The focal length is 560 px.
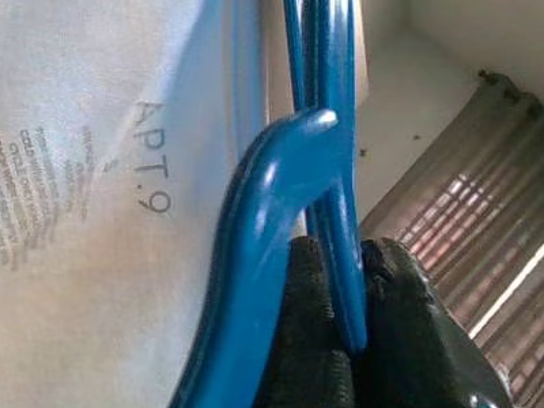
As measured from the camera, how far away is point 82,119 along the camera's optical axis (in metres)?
0.145

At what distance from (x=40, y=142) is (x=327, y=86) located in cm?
10.2

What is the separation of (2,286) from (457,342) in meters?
0.127

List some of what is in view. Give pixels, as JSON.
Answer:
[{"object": "hanger", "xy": [320, 135]}]

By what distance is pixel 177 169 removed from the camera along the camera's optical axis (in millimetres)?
139

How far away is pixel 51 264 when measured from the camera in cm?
14.9

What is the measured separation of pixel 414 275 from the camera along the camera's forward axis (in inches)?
2.97

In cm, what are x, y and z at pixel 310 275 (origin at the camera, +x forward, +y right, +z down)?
(7.5, 0.5, 1.0)

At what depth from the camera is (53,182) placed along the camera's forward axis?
147mm

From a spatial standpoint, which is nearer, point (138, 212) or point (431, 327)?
point (431, 327)

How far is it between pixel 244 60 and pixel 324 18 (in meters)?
0.049

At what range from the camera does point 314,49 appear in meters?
0.073

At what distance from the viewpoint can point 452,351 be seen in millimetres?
64

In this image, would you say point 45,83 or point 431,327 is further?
point 45,83

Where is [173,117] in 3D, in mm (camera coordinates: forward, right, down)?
(137, -24, -21)

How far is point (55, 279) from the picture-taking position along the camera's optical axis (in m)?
0.148
